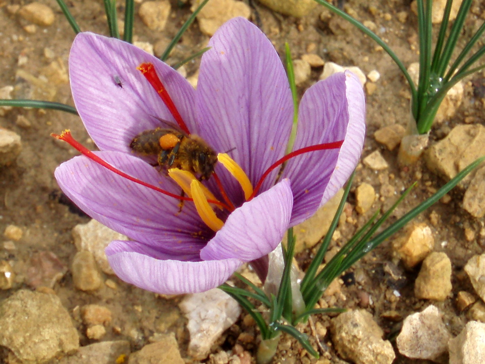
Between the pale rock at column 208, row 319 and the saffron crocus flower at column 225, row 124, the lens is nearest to the saffron crocus flower.
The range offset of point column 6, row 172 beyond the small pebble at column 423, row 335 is 2.5 centimetres.
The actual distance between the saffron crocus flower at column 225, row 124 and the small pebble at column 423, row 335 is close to 6.1 centimetres.
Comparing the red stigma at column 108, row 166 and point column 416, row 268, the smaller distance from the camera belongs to the red stigma at column 108, row 166.
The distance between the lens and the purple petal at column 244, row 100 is 14.3 centimetres.
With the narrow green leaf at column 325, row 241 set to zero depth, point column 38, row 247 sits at 2.9 centimetres.
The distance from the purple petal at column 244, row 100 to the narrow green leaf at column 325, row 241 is 3.1 centimetres.
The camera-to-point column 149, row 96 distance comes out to 14.6 centimetres.
